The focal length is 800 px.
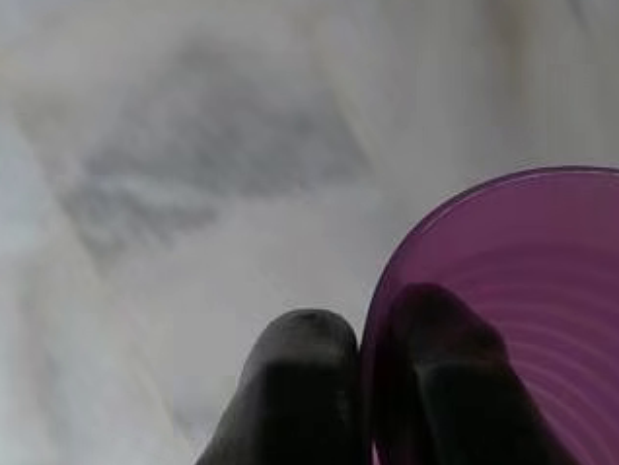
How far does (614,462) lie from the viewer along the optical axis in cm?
13.5

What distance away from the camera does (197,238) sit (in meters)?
0.688

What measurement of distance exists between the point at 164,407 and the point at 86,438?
0.256 ft

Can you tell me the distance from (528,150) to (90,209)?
39.4 cm

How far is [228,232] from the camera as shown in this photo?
684mm

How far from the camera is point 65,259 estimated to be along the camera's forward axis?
70.9 cm

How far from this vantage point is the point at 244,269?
67.7 centimetres

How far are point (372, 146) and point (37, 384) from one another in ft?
1.195

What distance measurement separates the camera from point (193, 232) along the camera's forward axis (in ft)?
2.261

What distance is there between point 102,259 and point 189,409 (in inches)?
6.08

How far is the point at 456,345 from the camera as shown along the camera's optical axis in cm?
7.8

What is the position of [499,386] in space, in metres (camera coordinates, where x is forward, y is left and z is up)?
(0.070, -0.017, -0.014)

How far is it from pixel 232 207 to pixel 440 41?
24.0cm

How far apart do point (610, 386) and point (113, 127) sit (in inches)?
25.36

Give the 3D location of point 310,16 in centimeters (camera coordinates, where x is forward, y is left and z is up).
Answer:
(72.8, -0.1, 19.4)

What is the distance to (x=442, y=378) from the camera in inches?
2.80

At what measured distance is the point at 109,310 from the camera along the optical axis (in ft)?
2.275

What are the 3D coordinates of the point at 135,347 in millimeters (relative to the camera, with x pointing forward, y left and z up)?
(685, 152, -101)
